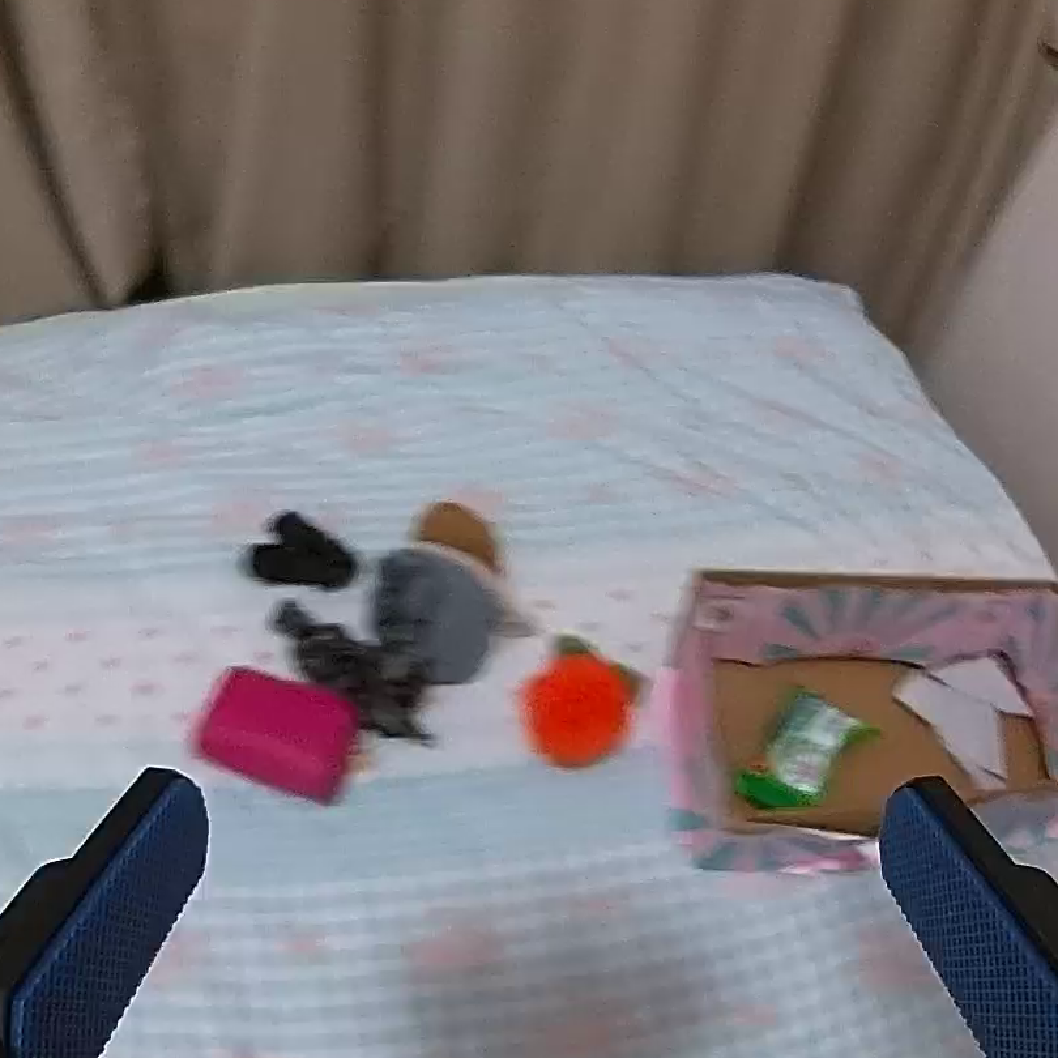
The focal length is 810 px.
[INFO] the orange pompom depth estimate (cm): 53.2
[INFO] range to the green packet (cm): 51.4
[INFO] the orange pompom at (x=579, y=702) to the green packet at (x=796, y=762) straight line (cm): 15.4
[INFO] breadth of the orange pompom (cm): 7.7
